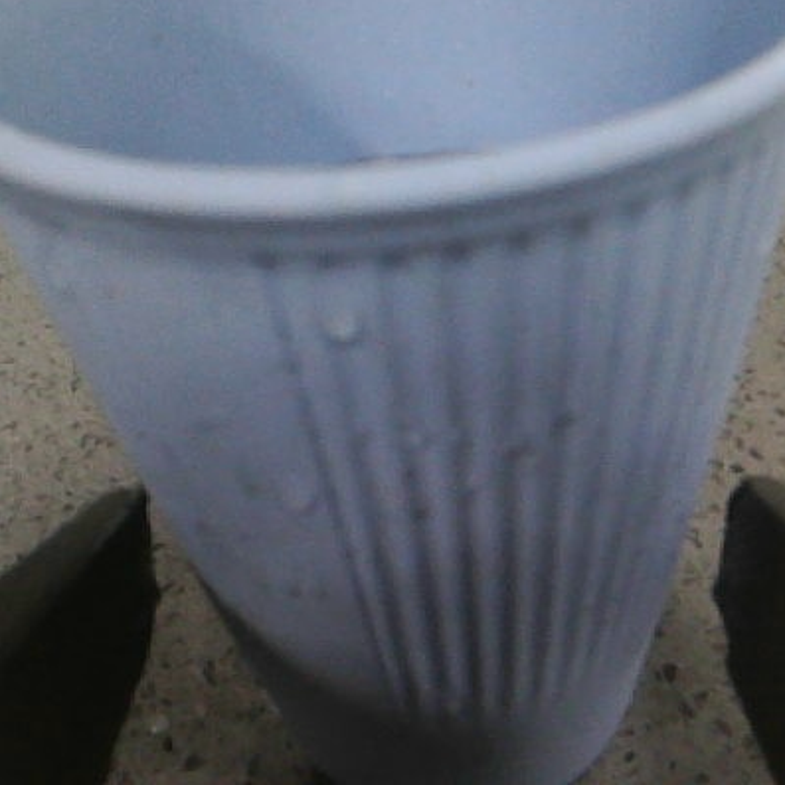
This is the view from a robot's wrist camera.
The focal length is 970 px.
The horizontal and vertical correction to target the pale blue ribbed cup is 0.3 centimeters to the left and 4.1 centimeters up.
Seen from the camera, the pale blue ribbed cup lies at a depth of 7.0 centimeters.
